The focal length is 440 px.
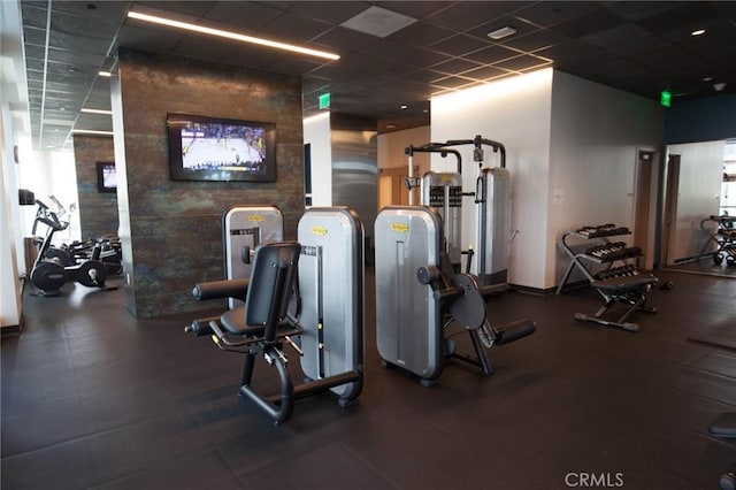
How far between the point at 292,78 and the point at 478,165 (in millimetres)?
3032

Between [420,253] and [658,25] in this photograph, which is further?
[658,25]

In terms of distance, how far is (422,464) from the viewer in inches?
86.7

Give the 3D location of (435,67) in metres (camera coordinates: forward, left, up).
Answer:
(5.70, -0.88, 2.32)

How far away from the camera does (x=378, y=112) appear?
873 centimetres

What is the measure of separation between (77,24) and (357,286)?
3792 millimetres

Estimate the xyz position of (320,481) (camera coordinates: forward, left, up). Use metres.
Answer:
(2.07, 0.23, -1.12)

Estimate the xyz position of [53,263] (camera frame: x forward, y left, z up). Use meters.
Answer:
(6.38, 4.59, -0.28)

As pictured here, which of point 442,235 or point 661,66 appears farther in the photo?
point 661,66

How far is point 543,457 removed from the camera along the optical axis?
7.39ft

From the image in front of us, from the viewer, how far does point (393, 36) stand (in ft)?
15.0

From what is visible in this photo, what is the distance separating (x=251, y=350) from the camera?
8.70ft

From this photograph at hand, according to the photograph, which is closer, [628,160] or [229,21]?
[229,21]

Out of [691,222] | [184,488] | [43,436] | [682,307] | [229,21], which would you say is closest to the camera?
[184,488]

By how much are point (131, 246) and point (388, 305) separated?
3340 millimetres

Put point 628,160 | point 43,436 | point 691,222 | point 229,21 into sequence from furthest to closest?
point 691,222 → point 628,160 → point 229,21 → point 43,436

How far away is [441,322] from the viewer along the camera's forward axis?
9.89 ft

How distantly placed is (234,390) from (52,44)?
4.19m

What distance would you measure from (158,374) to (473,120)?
18.6 feet

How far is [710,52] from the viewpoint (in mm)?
5246

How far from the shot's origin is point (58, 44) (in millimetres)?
4570

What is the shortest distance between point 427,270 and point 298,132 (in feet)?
12.9

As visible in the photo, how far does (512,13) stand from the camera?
4.02 metres
